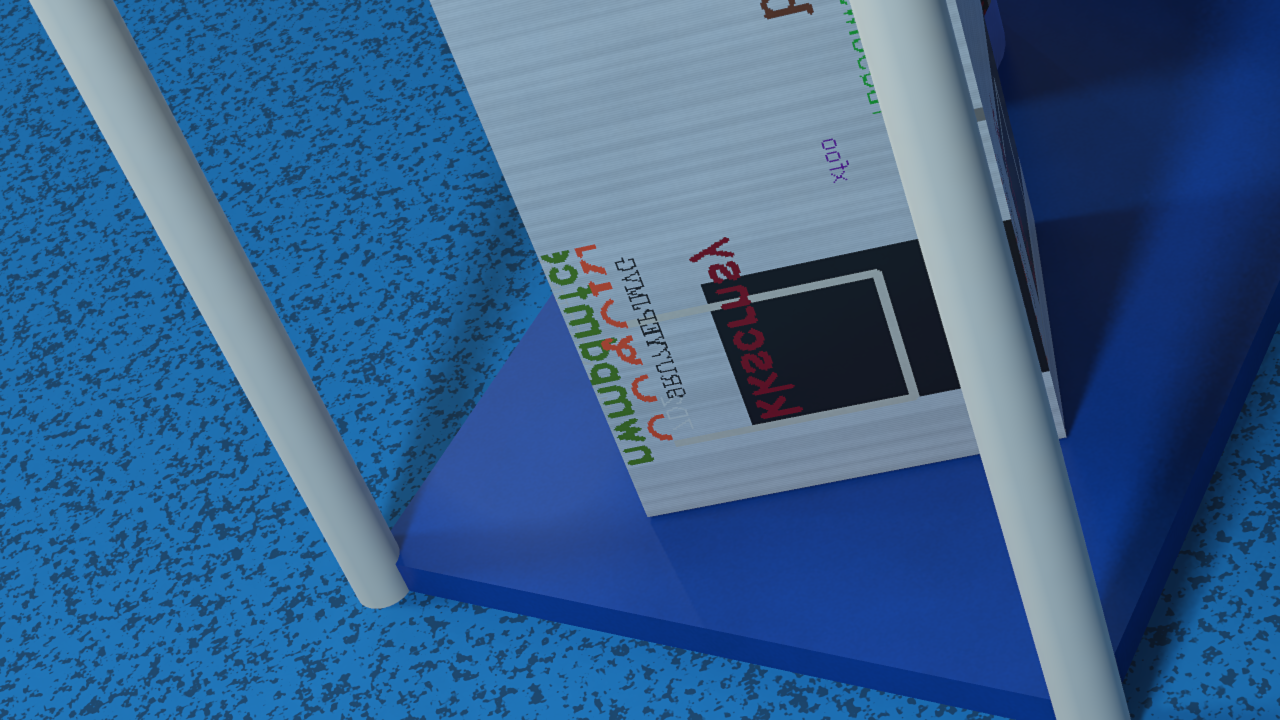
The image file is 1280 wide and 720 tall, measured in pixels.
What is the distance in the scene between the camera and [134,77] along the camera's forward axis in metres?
0.421

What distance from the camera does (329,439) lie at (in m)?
0.478

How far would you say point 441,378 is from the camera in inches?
21.72

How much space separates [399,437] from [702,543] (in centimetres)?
9.0

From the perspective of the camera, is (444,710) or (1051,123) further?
(1051,123)

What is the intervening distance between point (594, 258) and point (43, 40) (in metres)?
0.318

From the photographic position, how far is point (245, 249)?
608mm

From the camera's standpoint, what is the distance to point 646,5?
1.339ft

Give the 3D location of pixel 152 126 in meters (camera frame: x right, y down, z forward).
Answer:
(-0.082, -0.039, 0.426)

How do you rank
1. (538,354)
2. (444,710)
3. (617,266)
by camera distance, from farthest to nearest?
(538,354) → (444,710) → (617,266)

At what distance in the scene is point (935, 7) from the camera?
1.070 feet

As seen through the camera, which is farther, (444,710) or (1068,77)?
(1068,77)

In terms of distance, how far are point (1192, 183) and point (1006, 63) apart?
0.064 m

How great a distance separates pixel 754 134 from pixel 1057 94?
143 millimetres

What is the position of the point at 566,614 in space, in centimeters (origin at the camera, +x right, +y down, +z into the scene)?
(-1.4, 4.9, 48.4)

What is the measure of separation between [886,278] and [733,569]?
0.066 metres

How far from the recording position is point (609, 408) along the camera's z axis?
46.9 centimetres

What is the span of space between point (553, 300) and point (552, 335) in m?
0.011

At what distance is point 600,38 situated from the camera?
413 mm

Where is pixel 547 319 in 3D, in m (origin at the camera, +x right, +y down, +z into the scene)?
(-0.020, -0.009, 0.543)

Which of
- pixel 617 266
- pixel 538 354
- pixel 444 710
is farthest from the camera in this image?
pixel 538 354

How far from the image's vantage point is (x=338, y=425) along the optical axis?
0.550 meters

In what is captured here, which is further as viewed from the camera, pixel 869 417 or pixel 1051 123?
pixel 1051 123
